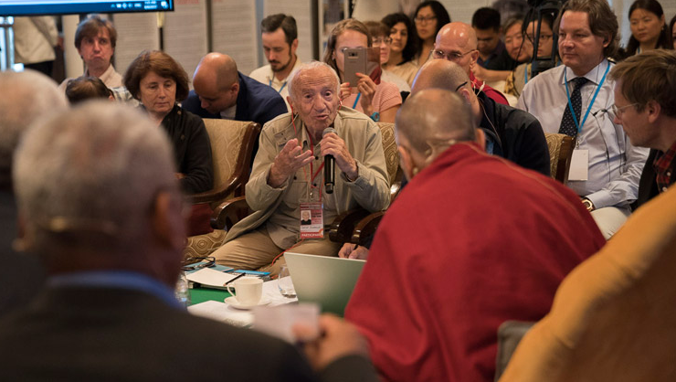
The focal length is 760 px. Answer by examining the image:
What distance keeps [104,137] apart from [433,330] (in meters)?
1.07

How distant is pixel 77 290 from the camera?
913 mm

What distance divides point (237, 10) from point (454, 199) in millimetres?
5317

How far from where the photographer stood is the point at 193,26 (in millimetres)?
6833

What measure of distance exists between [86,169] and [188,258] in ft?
7.73

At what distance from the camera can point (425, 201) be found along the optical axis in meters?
1.88

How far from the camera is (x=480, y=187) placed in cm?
184

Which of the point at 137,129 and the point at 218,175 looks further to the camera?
the point at 218,175

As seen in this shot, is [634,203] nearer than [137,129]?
No

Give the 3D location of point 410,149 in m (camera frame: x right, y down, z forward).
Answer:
(0.20, -0.11, 2.11)

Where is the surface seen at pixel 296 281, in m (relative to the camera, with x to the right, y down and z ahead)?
(-0.12, 0.27, 2.28)

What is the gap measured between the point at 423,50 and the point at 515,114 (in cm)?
305

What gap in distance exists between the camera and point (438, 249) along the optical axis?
1.80m

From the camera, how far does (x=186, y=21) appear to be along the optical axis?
683cm

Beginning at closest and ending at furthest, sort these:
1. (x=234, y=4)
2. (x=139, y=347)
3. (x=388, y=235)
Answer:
(x=139, y=347) < (x=388, y=235) < (x=234, y=4)

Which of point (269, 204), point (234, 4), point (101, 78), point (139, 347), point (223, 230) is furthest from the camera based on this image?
point (234, 4)

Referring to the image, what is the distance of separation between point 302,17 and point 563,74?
9.69 feet

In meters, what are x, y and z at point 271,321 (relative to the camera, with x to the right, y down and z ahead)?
(-0.10, 0.19, 1.14)

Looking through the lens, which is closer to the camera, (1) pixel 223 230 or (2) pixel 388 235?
(2) pixel 388 235

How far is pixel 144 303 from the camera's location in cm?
93

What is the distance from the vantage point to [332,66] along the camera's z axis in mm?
4917

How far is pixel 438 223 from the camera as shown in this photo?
183 centimetres

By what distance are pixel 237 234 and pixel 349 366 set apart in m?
2.60
